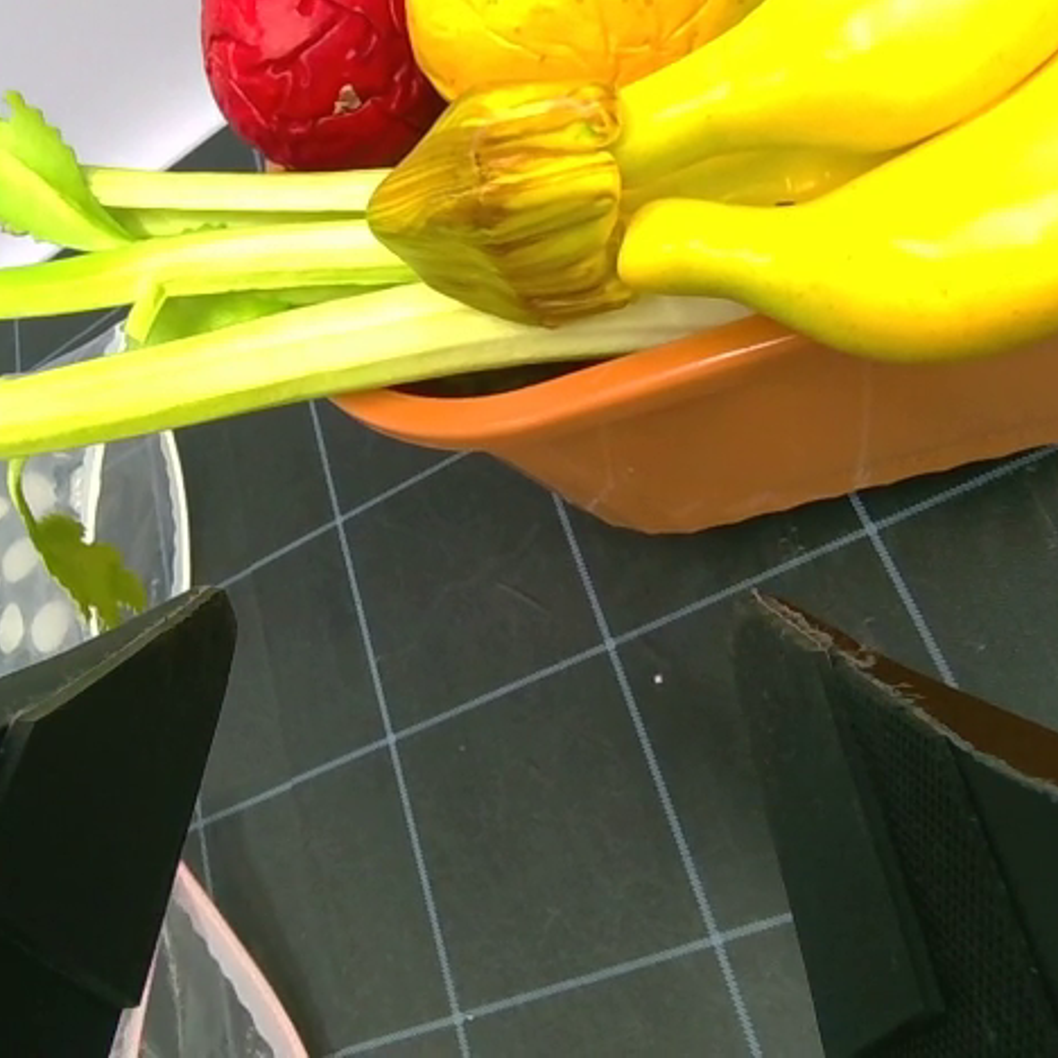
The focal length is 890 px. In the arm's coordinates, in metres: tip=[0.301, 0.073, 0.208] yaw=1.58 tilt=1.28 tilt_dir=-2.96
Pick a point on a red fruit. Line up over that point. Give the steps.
Red fruit: at (317, 80)
Where the gripper would land: (754, 742)
Offset right in the picture ≈ -0.039 m
Offset up in the picture ≈ 0.130 m
Picture right, in the arm's axes = (cos(yaw), sin(yaw)) = (cos(1.58), sin(1.58)) = (-0.009, 1.000)
Picture up, in the arm's axes = (-sin(yaw), cos(yaw)) = (-1.000, -0.009)
Move = offset right · picture right + offset up · picture up = -0.039 · (-0.009, 1.000) + 0.130 · (-1.000, -0.009) = (-0.130, -0.040) m
Target = tip + move = (0.301, 0.073) + (-0.130, -0.040) = (0.171, 0.033) m
Distance to move = √((-0.130)² + (-0.040)²) = 0.136 m
Lined up to begin with (within 0.02 m)? 0.136 ≥ 0.02, so no
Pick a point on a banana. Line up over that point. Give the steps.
Banana: at (848, 62)
Where the gripper would land: (754, 742)
Offset right in the picture ≈ 0.072 m
Offset up in the picture ≈ 0.063 m
Picture right, in the arm's axes = (cos(yaw), sin(yaw)) = (cos(1.58), sin(1.58)) = (-0.009, 1.000)
Picture up, in the arm's axes = (-sin(yaw), cos(yaw)) = (-1.000, -0.009)
Move = offset right · picture right + offset up · picture up = 0.072 · (-0.009, 1.000) + 0.063 · (-1.000, -0.009) = (-0.064, 0.071) m
Target = tip + move = (0.301, 0.073) + (-0.064, 0.071) = (0.237, 0.144) m
Distance to move = √((-0.064)² + 0.071²) = 0.096 m
Lined up to begin with (within 0.02 m)? 0.096 ≥ 0.02, so no
